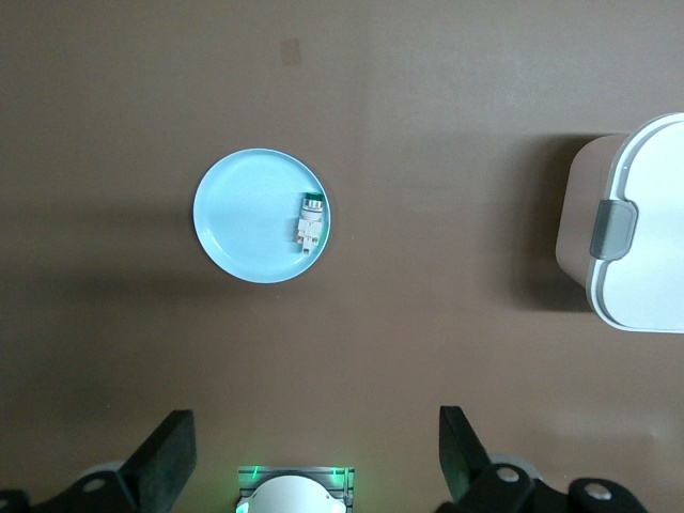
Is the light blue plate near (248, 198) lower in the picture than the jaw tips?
No.
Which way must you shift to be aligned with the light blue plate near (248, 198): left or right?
I'm going with left.
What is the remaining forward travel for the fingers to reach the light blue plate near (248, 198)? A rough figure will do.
16in more.
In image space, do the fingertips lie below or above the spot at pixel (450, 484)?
The fingertips appear above the spot at pixel (450, 484) in the shot.
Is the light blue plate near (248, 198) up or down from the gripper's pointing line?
Shift up.
